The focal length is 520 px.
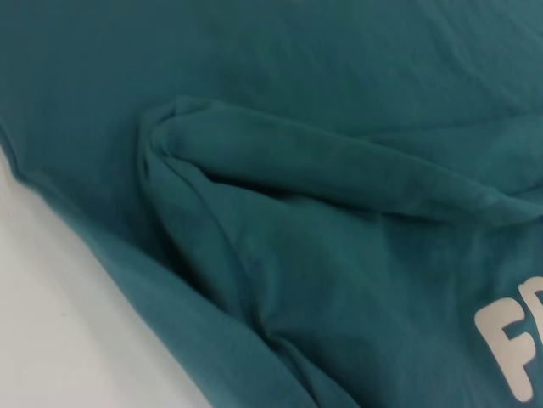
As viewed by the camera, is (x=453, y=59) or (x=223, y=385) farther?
(x=453, y=59)

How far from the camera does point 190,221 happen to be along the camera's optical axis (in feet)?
0.789

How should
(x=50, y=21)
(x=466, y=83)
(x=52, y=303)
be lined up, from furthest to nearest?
(x=466, y=83) > (x=50, y=21) > (x=52, y=303)

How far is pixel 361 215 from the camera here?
0.275 meters

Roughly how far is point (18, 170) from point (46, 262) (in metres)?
0.045

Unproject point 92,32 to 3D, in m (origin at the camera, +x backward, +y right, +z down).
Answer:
(-0.276, -0.092, -0.092)

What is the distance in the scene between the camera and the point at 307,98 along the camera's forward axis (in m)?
0.304

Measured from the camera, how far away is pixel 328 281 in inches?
9.79

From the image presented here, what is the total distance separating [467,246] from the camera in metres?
0.291

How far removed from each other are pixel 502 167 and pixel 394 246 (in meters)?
0.106

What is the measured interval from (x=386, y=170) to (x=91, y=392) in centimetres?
17.2

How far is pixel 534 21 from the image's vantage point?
1.375 ft

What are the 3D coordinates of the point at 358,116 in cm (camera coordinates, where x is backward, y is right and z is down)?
(-31.0, 5.5, -5.4)

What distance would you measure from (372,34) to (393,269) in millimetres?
168

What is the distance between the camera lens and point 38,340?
206mm

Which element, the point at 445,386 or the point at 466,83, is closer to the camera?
the point at 445,386

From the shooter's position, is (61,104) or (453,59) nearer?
(61,104)

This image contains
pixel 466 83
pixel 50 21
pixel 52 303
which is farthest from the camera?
pixel 466 83

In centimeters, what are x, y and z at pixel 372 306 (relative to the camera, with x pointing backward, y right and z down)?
(-25.2, 5.2, 4.8)

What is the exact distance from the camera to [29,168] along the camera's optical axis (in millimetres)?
232

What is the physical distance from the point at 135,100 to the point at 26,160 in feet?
0.200

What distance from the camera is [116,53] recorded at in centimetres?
27.5

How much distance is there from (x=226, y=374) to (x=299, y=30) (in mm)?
216
